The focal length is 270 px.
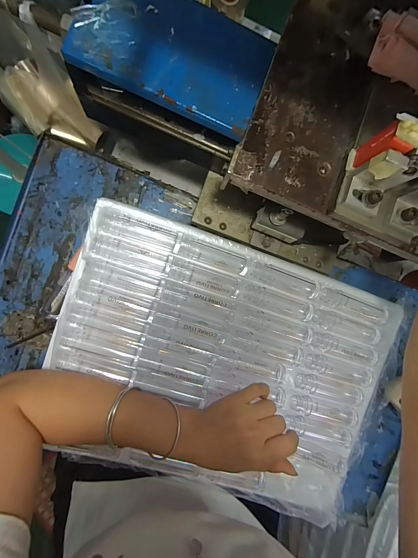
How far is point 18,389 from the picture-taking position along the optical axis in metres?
0.243

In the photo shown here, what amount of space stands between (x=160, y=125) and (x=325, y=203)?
18.7cm

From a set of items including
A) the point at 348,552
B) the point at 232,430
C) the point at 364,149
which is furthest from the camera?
the point at 348,552

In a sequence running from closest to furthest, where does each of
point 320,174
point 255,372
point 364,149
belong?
point 364,149 < point 320,174 < point 255,372

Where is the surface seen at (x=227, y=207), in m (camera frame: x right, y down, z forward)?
(0.023, -0.090, 0.340)

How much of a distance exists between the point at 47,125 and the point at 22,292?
10.07 inches

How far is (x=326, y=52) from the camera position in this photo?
244 mm

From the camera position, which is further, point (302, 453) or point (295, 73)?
point (302, 453)

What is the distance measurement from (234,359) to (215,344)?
0.030 meters

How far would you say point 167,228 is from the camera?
314mm

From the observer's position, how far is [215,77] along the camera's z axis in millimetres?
246

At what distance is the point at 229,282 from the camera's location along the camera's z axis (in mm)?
341

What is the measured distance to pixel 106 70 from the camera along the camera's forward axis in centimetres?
23.0

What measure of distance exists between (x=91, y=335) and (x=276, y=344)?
0.226 metres

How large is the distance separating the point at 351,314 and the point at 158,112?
13.00 inches

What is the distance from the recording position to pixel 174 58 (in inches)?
9.43

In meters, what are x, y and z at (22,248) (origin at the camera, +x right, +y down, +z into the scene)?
(-0.250, -0.041, 0.352)

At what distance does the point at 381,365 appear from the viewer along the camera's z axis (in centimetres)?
36.1

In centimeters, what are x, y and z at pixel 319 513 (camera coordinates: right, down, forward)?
(14.4, 30.5, 34.3)

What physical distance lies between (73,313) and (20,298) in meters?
0.113

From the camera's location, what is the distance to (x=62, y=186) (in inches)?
13.95

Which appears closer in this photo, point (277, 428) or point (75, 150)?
point (277, 428)

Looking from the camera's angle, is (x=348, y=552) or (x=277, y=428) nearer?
(x=277, y=428)
